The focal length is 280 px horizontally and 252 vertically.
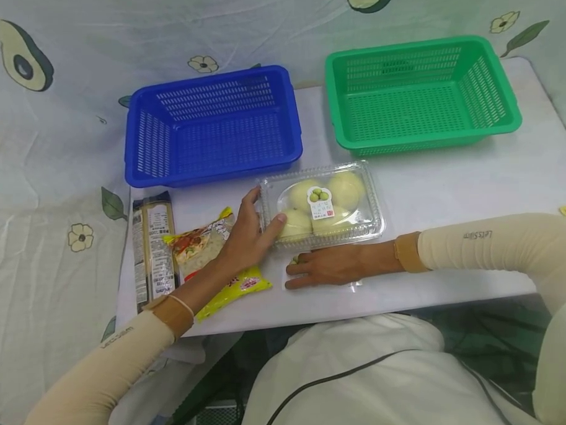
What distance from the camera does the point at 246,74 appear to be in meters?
0.641

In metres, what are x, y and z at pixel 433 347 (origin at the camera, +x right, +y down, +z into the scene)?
(0.288, 0.287, 0.515)

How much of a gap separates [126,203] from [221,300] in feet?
1.064

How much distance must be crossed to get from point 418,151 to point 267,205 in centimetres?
35.5

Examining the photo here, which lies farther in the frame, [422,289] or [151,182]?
[151,182]

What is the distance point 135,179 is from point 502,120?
722mm

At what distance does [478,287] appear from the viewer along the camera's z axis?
49.7 centimetres

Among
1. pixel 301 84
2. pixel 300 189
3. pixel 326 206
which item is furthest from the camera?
pixel 301 84

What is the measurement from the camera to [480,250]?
31.0cm

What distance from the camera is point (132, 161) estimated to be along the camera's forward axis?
594 millimetres

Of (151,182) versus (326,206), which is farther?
(151,182)

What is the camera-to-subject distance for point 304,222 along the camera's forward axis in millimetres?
529

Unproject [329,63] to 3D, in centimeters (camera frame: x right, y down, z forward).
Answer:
(9.8, -35.0, 58.6)

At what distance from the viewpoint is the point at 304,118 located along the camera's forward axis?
0.686 m

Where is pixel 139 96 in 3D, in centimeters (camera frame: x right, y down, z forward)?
(-30.4, -27.6, 65.0)

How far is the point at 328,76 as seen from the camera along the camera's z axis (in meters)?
0.579

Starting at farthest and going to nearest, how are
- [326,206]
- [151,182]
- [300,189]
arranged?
[151,182]
[300,189]
[326,206]

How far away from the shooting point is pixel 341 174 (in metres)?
0.532

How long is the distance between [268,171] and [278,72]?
243 mm

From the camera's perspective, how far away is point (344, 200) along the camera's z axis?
0.517 meters

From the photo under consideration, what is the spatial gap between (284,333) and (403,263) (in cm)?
36.5

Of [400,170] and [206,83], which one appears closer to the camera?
[400,170]

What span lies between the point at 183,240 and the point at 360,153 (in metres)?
0.417
